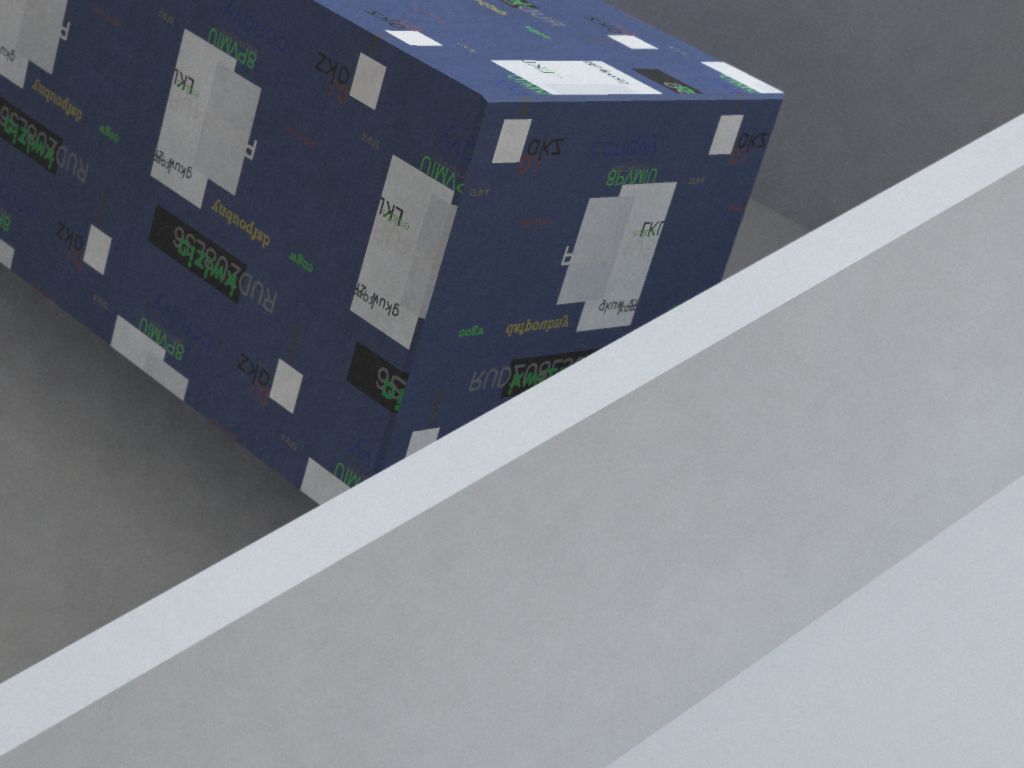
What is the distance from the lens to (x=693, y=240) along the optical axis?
39.1 cm

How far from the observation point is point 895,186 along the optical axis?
0.363m

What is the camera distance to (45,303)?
0.458m

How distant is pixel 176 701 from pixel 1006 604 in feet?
0.563

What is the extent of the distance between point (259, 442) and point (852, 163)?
0.152m

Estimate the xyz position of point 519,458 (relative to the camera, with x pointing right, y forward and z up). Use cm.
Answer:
(0.1, 30.8, -1.0)

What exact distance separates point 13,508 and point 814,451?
0.471 ft

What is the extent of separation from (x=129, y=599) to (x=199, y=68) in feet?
0.296

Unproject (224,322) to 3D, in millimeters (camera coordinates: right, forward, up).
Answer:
(-48, 381, 10)

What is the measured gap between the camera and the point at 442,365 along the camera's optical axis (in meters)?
0.358

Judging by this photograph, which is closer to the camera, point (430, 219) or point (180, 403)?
point (430, 219)

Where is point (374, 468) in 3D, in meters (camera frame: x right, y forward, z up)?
(-0.022, 0.360, -0.013)

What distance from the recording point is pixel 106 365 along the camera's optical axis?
44.2 cm

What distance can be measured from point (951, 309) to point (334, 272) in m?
0.101

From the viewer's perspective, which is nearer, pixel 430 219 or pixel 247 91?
pixel 430 219

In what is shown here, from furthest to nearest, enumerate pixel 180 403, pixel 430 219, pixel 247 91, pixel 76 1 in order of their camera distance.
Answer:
pixel 180 403 → pixel 76 1 → pixel 247 91 → pixel 430 219

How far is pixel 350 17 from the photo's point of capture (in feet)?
1.167

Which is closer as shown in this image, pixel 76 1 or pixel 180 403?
pixel 76 1

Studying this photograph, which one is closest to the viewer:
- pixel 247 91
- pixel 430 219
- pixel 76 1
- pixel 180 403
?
pixel 430 219

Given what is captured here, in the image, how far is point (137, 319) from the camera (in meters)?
0.397

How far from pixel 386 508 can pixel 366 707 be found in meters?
0.030

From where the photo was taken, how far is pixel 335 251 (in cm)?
36.1

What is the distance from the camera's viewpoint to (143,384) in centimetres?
43.7
